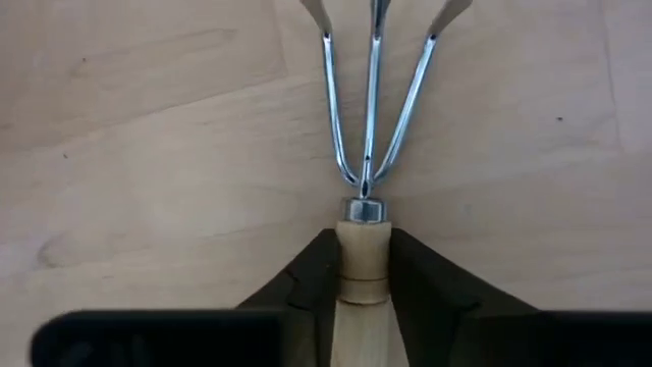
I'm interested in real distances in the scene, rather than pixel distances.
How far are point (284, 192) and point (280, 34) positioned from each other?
0.05 metres

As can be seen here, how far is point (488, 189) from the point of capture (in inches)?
4.07

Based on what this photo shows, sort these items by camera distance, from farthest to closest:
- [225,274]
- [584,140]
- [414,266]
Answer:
[225,274]
[584,140]
[414,266]

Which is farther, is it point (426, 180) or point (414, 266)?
point (426, 180)

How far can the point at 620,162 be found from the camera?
0.10 m

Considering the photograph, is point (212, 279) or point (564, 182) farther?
point (212, 279)

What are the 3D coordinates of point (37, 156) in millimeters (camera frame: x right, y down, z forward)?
(-114, -12, 128)

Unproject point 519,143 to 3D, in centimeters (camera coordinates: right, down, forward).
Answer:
(5.9, -1.3, 10.1)

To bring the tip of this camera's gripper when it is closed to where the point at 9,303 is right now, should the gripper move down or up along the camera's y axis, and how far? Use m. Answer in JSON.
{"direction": "down", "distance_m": 0.031}

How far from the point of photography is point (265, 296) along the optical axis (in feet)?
0.21

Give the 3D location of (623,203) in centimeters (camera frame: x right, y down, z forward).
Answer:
(8.9, 0.5, 9.8)

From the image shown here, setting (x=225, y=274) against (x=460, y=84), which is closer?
(x=460, y=84)

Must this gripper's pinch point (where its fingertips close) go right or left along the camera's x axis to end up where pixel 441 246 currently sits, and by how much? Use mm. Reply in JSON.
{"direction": "right", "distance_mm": 27}

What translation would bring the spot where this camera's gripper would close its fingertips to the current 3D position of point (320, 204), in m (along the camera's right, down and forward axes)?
(-0.013, -0.012, 0.003)

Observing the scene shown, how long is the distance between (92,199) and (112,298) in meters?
0.04

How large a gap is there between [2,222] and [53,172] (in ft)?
0.11

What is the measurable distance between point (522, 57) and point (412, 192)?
5.2cm

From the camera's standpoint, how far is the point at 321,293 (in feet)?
0.22

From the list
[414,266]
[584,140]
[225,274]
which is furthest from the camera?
[225,274]

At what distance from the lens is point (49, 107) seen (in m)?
0.12

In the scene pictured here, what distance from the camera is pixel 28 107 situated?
12.6 centimetres

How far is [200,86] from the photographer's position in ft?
0.38

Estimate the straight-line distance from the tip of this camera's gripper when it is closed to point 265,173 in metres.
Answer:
0.04

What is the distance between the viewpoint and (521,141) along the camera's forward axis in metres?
0.10

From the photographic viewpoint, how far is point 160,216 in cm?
12.3

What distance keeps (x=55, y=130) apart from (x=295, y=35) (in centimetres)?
10.0
